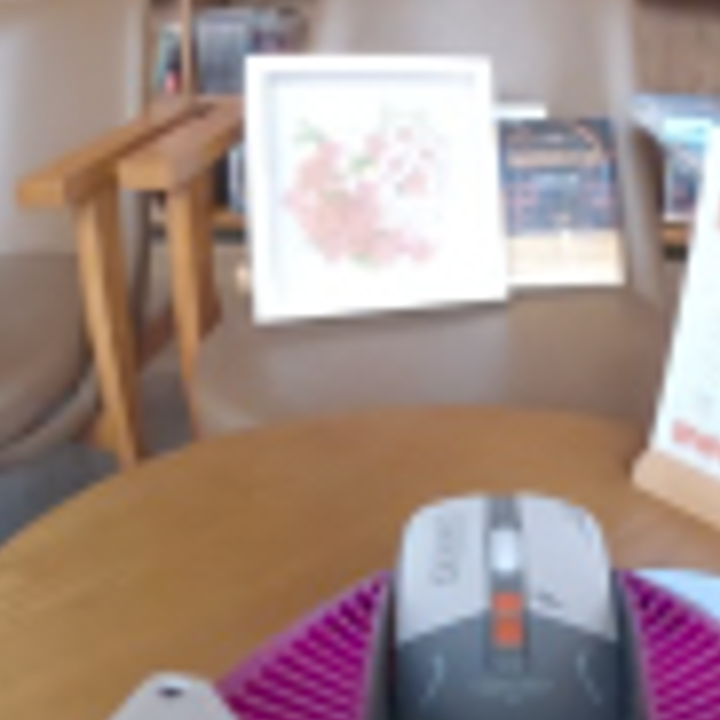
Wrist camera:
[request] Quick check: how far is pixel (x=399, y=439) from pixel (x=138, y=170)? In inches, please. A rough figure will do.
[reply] roughly 15 inches
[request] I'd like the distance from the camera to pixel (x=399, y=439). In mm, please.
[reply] I'd say 440 millimetres.
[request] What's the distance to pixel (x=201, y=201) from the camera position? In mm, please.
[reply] It's roughly 777 millimetres from the lens.
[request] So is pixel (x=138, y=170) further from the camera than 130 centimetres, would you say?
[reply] no
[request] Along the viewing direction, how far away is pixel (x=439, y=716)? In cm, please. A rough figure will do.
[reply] 12 centimetres or so.
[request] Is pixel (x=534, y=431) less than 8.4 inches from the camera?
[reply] no
